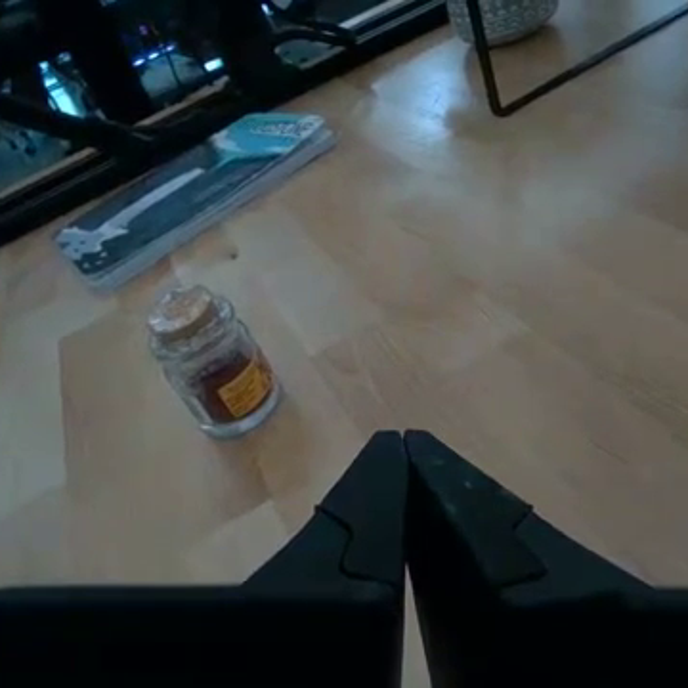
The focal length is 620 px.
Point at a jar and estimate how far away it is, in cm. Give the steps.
Position in the image: (220, 379)
Endpoints: (170, 293), (252, 427)
Size in the image = sqrt((252 - 170)^2 + (427 - 293)^2) = 157 px
Actual size: about 6.7 cm
Depth = focal length * actual size / size in the image = 620 * 6.7 / 157 = 26.5 cm
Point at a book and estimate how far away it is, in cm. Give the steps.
Position in the image: (188, 193)
Endpoints: (75, 267), (311, 114)
Size in the image = sqrt((311 - 75)^2 + (267 - 114)^2) = 281 px
Actual size: about 21.8 cm
Depth = focal length * actual size / size in the image = 620 * 21.8 / 281 = 48.1 cm
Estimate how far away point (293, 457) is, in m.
0.256
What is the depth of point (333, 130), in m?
0.506
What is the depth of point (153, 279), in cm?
41.7
